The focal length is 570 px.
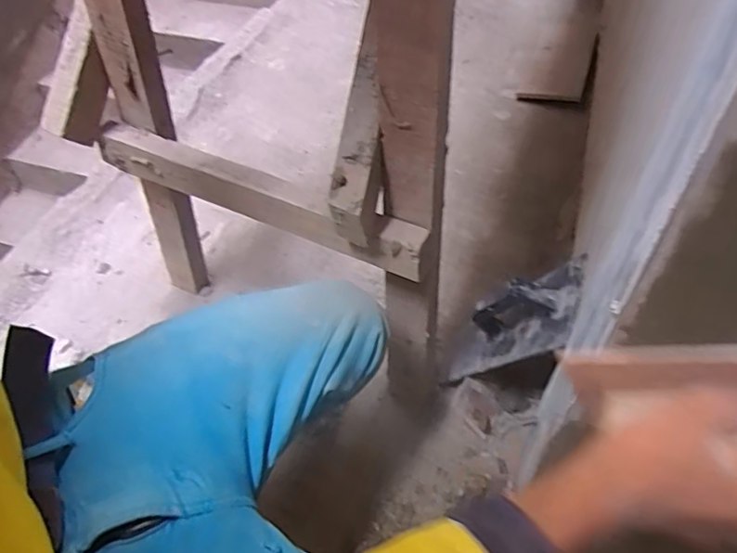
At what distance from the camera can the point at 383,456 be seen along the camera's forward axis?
0.76m

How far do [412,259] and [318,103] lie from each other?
808 millimetres

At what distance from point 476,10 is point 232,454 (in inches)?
57.04

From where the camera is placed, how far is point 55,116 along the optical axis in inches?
25.76

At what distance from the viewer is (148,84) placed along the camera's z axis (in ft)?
2.18

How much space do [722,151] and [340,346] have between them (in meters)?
0.38

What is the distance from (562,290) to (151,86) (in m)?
0.53

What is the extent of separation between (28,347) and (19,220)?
177.3 cm

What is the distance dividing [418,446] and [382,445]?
4.7cm

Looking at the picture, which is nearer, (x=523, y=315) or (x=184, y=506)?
(x=184, y=506)

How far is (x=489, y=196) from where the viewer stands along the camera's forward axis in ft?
3.56

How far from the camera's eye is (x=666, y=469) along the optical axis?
28.6cm

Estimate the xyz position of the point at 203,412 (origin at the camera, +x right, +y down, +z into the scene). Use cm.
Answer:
(-14.1, 11.7, 48.6)

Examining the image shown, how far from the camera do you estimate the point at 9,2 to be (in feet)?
6.34

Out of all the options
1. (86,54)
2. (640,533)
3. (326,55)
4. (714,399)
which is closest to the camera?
(714,399)

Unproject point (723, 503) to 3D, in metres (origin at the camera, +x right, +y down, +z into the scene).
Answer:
(0.173, 0.111, 0.276)

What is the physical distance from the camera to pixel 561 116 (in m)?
1.21

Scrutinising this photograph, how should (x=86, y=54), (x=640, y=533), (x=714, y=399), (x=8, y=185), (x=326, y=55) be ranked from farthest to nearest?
1. (x=8, y=185)
2. (x=326, y=55)
3. (x=86, y=54)
4. (x=640, y=533)
5. (x=714, y=399)

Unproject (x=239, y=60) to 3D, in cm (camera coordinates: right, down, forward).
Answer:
(-31.3, -52.5, 137.9)

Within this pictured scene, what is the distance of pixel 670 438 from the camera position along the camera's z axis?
11.40 inches

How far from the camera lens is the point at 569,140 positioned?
115.5 cm

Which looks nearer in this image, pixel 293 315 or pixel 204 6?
pixel 293 315

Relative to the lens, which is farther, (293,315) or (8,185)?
(8,185)
